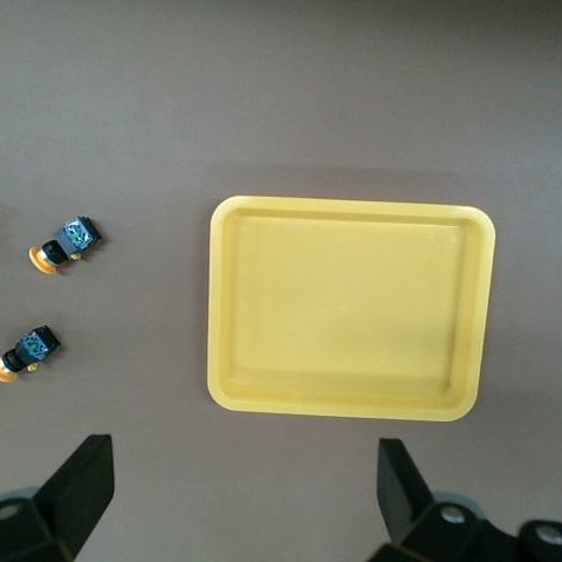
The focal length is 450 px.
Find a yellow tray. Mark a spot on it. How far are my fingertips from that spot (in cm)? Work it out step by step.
Where the fingertips would meet: at (250, 447), depth: about 16.4 cm
Yellow tray: at (354, 206), depth: about 52.8 cm
Ahead = object depth - fingertip depth = 52.8 - 16.4 = 36.4 cm
Right of the fingertips: about 9.7 cm
Down from the fingertips: about -14.9 cm
Straight-line distance = sqrt(ahead^2 + right^2 + down^2) = sqrt(36.4^2 + 9.7^2 + (-14.9)^2) = 40.5 cm
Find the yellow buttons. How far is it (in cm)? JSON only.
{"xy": [22, 350], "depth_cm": 56.3}
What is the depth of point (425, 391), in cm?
58.4
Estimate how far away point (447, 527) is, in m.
0.10
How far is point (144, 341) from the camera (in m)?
0.59
